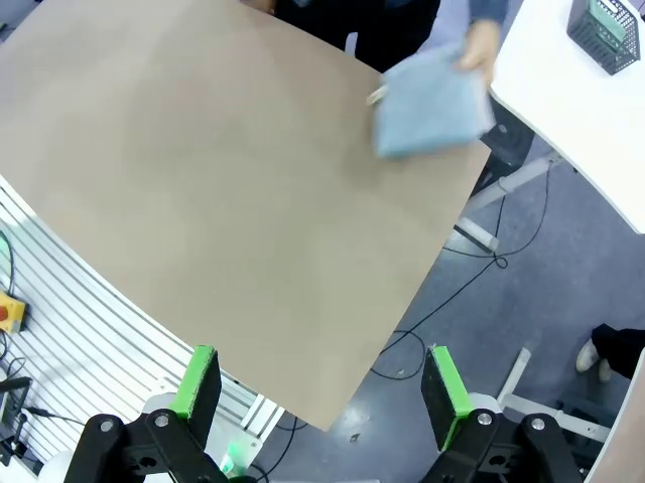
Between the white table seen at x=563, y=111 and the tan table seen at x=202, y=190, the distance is 822 millimetres.
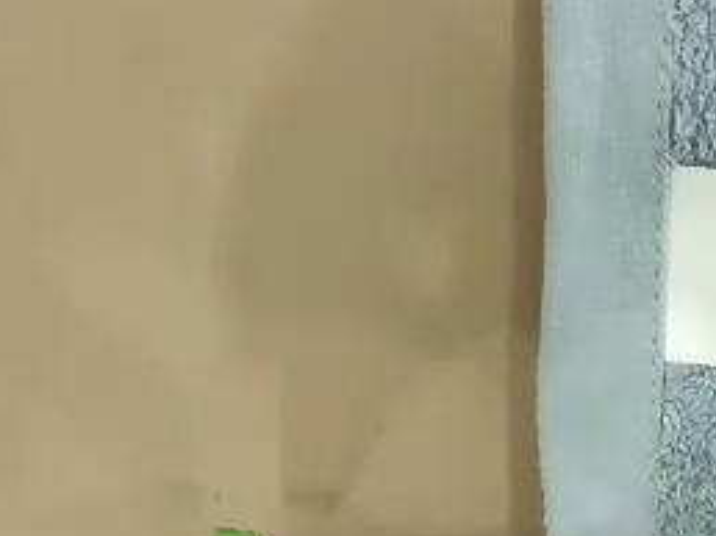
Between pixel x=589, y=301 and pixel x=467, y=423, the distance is 28 millimetres.
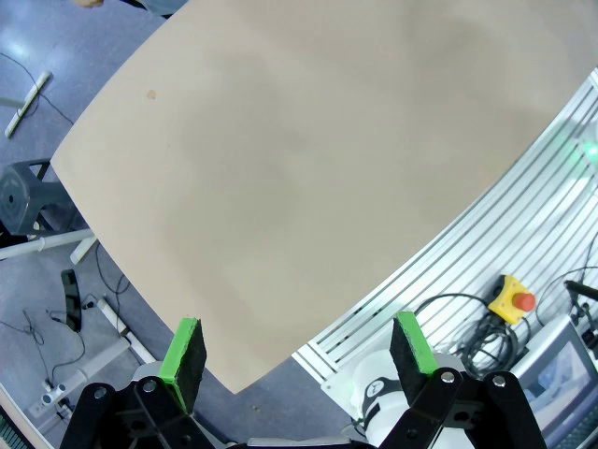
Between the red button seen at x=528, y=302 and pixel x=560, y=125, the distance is 412 millimetres.
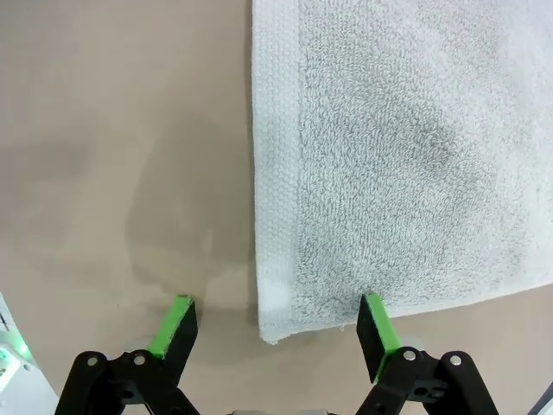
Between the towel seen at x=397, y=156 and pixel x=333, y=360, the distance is 116 millimetres.
